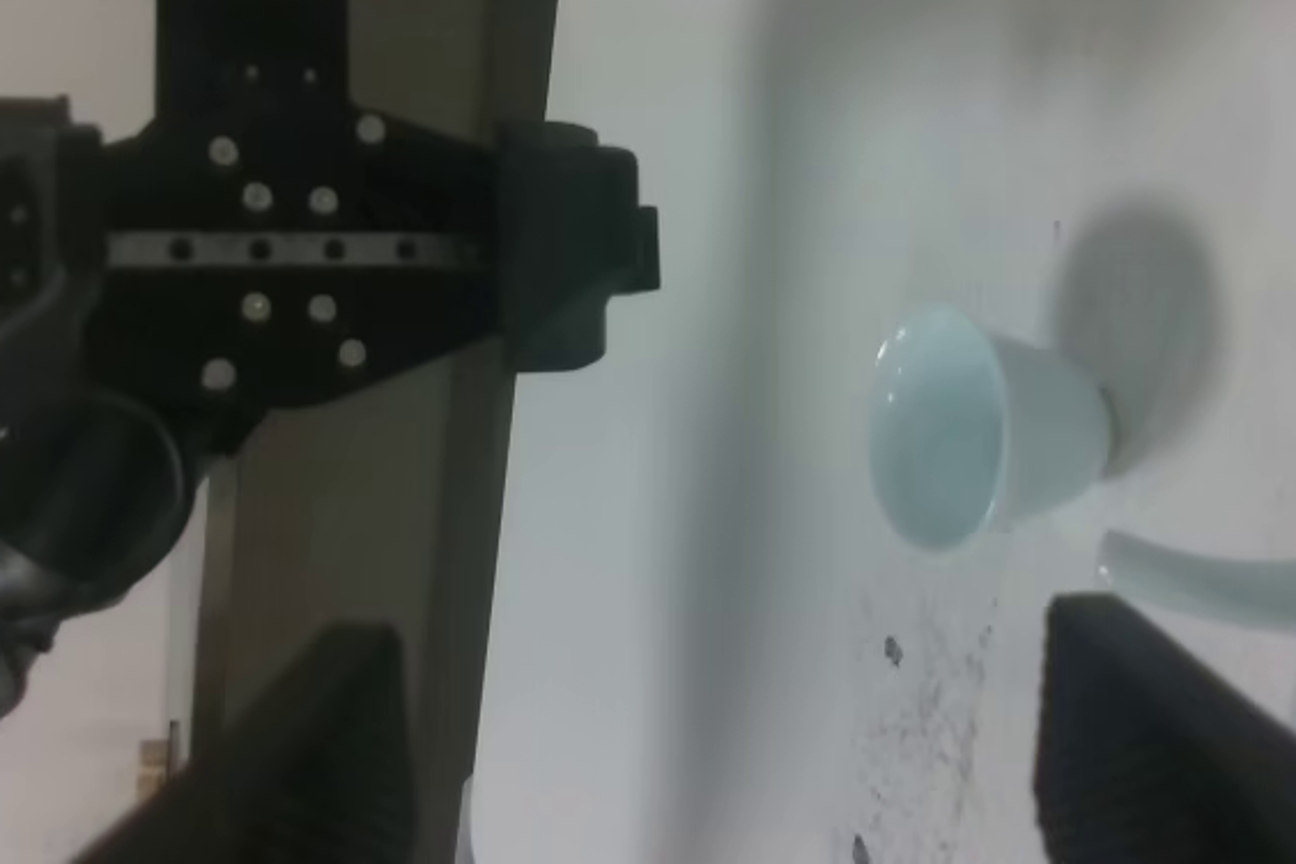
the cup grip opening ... 51 millimeters.
